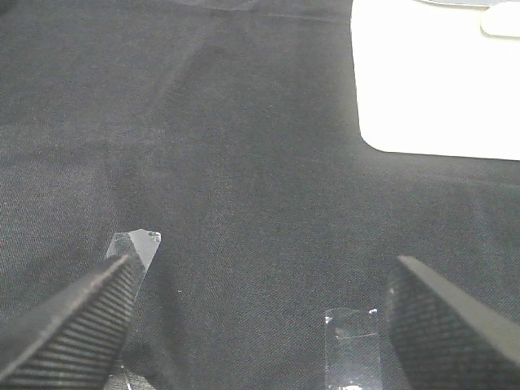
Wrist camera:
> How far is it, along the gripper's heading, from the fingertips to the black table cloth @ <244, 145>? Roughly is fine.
Estimated 38 cm.
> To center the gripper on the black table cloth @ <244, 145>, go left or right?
Left, as far as I can tell.
